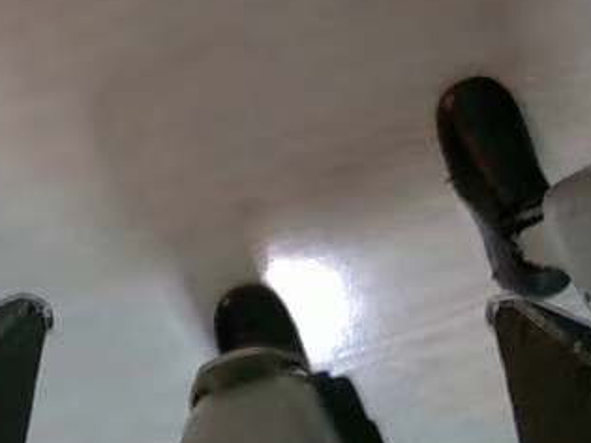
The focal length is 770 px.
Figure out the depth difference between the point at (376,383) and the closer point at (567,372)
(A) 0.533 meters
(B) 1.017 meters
A
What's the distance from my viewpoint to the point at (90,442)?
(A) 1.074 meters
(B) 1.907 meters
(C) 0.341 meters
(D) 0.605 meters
D
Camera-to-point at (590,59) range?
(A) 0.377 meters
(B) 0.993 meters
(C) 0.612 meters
C
